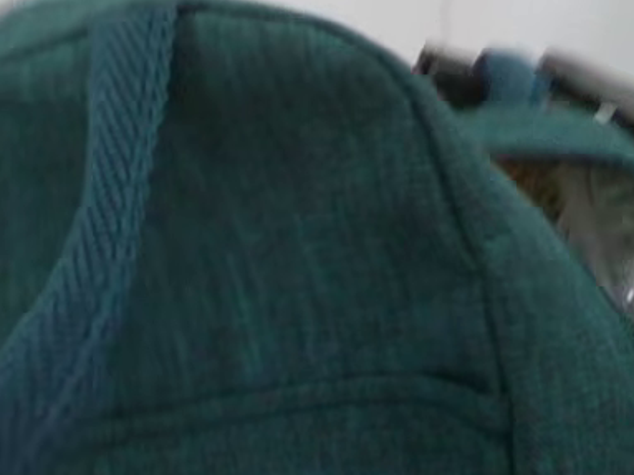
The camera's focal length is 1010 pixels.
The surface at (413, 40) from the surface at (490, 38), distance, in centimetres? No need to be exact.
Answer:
Around 9 centimetres
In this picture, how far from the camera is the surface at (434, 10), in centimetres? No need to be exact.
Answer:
Around 67 centimetres
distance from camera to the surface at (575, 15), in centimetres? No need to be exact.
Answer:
Around 82 centimetres
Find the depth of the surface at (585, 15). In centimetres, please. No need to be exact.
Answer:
Around 83 centimetres
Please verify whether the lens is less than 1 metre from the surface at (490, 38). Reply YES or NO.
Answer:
YES
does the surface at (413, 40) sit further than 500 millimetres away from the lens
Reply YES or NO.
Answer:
YES
